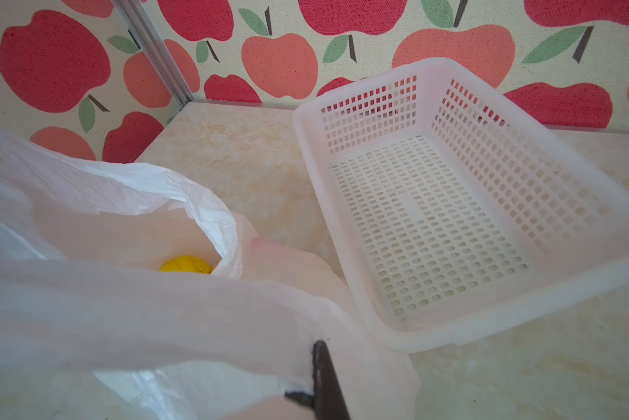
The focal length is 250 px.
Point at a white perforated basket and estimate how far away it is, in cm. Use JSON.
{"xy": [482, 228], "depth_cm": 33.8}
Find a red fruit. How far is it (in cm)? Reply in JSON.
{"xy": [53, 61], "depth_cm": 47.8}
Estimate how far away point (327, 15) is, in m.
0.452
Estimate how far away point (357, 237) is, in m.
0.366
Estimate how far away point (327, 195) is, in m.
0.291
